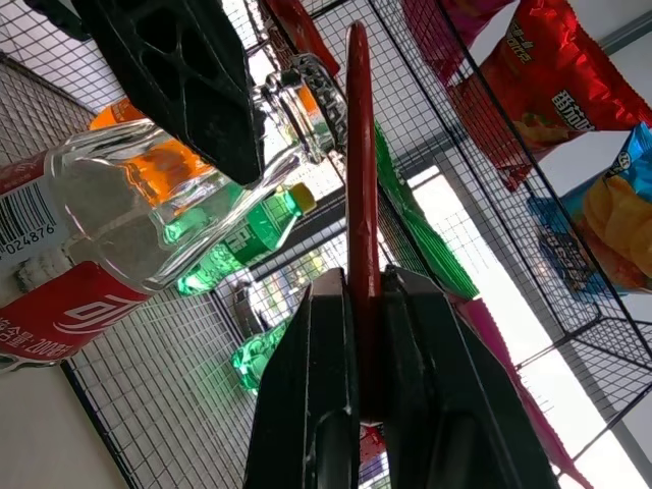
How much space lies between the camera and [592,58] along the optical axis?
294 millimetres

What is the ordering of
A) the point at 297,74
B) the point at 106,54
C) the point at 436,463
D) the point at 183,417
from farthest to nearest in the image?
the point at 183,417
the point at 297,74
the point at 106,54
the point at 436,463

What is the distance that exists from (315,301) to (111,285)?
0.073 meters

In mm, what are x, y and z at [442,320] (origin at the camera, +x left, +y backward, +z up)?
(-21, -70, -14)

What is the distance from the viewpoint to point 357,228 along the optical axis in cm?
8.1

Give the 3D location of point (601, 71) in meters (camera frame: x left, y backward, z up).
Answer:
(-0.208, -0.294, 0.126)

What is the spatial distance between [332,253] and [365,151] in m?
0.761

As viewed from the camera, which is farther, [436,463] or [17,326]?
[17,326]

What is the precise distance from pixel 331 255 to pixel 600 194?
0.569 meters

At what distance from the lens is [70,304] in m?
0.118

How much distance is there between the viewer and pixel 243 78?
0.091 m

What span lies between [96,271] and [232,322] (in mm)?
378

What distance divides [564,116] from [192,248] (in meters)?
0.323

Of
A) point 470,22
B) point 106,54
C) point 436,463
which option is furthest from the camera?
point 470,22

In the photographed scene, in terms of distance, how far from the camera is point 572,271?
388mm

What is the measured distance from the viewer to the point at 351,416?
0.190 feet

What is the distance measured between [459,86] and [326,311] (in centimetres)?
39.2

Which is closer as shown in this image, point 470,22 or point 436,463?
point 436,463

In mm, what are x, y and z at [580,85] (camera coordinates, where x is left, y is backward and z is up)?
(-197, -303, 120)

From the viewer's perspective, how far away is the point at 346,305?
0.076m

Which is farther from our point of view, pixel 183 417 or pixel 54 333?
pixel 183 417

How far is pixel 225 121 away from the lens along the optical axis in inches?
3.70

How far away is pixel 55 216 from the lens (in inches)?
4.76
